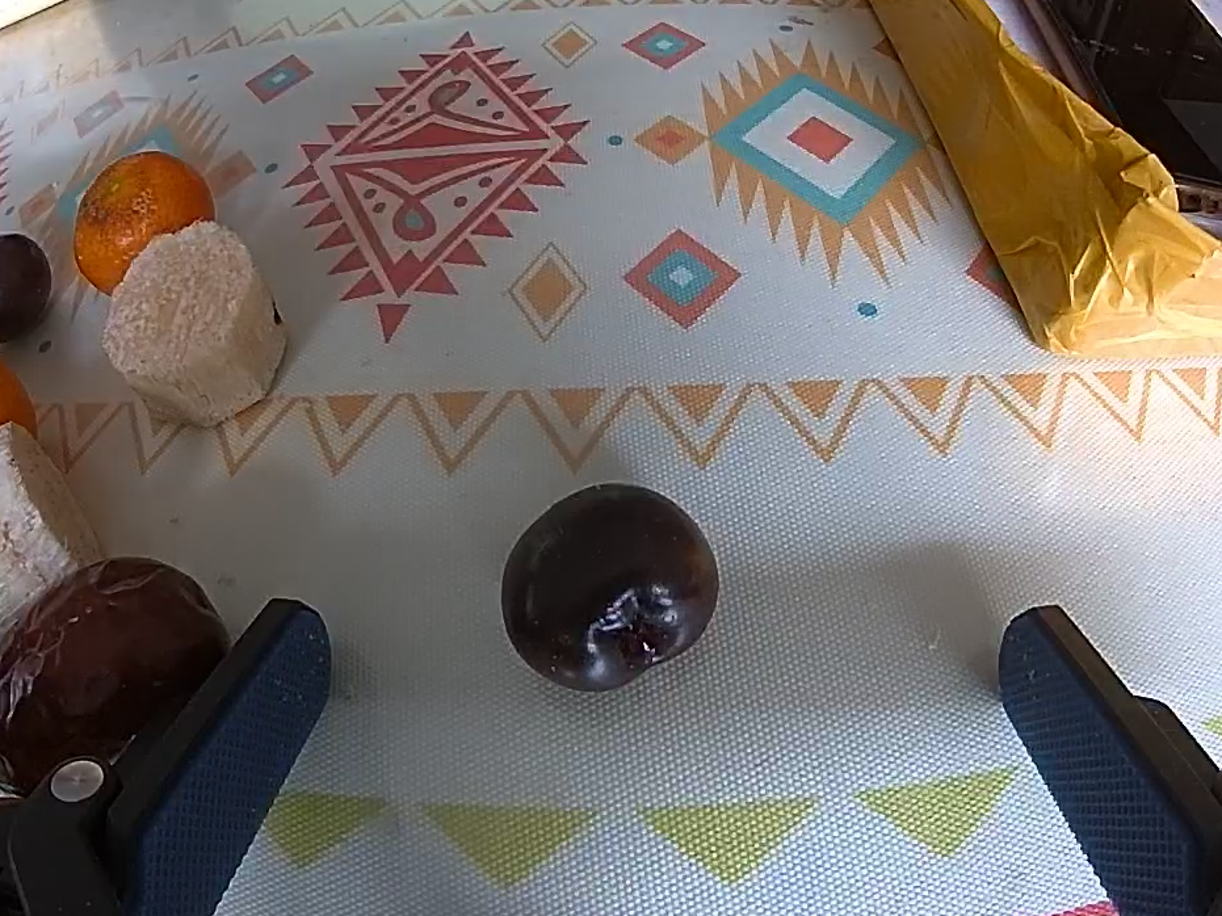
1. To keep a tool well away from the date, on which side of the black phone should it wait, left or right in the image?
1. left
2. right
2
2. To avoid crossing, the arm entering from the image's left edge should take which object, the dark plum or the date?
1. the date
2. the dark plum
1
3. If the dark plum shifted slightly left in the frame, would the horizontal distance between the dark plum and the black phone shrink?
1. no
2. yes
1
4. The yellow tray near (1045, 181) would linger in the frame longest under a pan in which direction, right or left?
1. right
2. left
1
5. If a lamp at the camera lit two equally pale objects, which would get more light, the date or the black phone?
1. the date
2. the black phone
1
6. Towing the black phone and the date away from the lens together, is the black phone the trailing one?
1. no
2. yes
1
